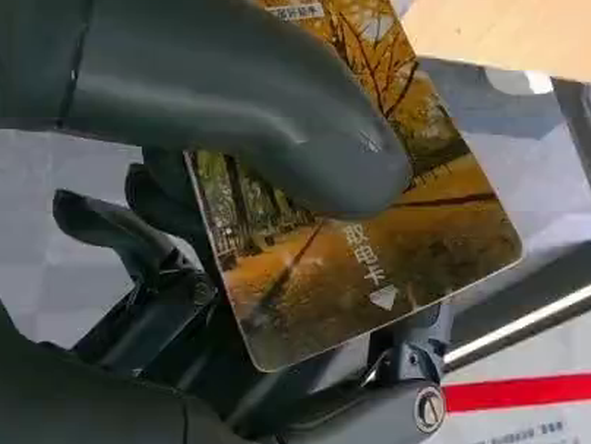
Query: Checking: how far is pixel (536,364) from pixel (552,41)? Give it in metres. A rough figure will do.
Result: Around 3.31m
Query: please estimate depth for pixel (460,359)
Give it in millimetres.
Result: Around 3832mm
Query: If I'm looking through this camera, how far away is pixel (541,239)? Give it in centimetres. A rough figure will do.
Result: Around 287cm
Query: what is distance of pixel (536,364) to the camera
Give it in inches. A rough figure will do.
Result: Around 128in
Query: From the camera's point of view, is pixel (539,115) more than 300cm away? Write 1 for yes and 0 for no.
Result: 0
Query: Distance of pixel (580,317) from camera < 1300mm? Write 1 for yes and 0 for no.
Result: 0
